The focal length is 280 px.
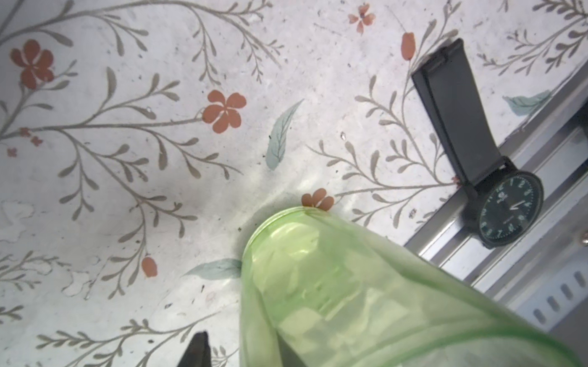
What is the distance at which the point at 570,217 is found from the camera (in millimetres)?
203

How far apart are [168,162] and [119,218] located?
0.033 metres

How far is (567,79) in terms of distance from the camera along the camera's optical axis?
0.172 m

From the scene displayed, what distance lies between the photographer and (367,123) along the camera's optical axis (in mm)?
142

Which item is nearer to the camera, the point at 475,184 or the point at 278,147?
the point at 278,147

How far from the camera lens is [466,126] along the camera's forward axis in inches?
6.11

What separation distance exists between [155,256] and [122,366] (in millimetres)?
64

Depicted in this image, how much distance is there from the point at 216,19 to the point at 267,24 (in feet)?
0.068

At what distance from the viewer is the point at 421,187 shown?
163mm

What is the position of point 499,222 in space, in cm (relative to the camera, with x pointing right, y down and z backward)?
(10.9, 2.0, -17.5)

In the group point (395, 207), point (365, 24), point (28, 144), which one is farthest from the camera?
point (395, 207)

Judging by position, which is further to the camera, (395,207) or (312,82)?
(395,207)

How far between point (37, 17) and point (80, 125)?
0.123 ft

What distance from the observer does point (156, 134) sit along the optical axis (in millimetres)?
112

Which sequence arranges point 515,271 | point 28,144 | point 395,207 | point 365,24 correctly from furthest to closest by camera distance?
point 515,271 → point 395,207 → point 365,24 → point 28,144

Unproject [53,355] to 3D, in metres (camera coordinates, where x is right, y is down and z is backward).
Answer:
(-0.121, 0.081, -0.122)

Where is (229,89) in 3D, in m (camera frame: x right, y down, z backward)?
(-0.028, -0.038, -0.118)

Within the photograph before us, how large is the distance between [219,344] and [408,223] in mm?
122

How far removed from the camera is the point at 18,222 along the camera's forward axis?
103 millimetres

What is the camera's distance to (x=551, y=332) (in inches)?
9.15

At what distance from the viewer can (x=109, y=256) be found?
0.390 feet

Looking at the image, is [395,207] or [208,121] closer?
[208,121]

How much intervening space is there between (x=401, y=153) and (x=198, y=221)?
0.347ft
